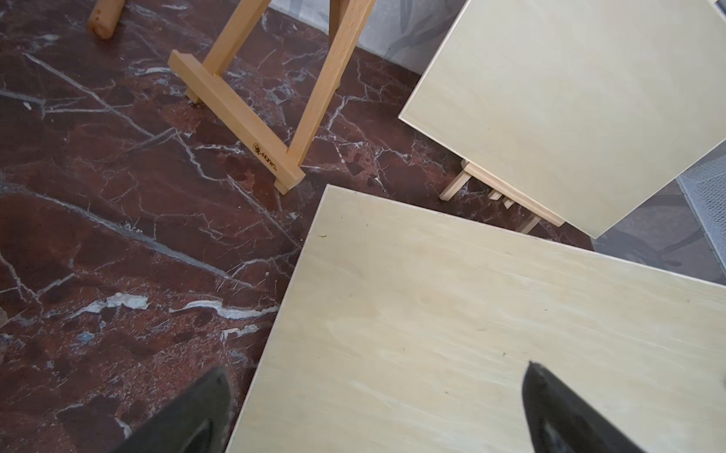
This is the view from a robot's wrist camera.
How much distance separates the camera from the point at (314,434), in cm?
26.2
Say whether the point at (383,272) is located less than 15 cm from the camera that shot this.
No.
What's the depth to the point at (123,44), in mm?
369
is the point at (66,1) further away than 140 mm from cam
Yes.
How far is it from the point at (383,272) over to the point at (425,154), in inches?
12.2
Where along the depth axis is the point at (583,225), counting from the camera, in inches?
20.8
